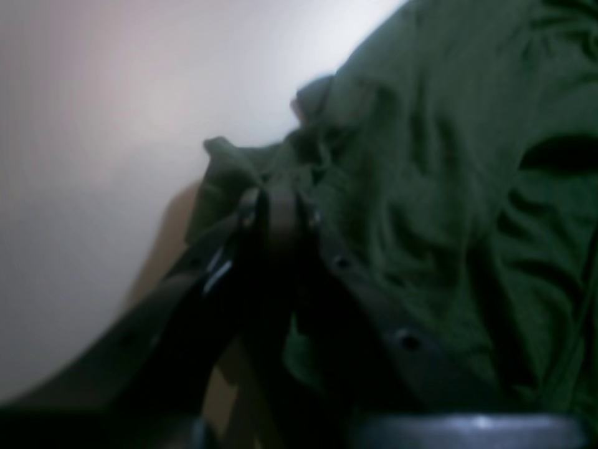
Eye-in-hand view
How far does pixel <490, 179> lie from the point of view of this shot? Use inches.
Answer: roughly 7.7 inches
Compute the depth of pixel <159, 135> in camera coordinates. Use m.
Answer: roughly 0.175 metres
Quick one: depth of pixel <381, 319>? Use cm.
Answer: roughly 6.7 centimetres
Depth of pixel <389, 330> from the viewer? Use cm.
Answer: roughly 6.4 centimetres
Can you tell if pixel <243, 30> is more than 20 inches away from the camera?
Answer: no
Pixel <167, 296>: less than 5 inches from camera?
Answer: yes
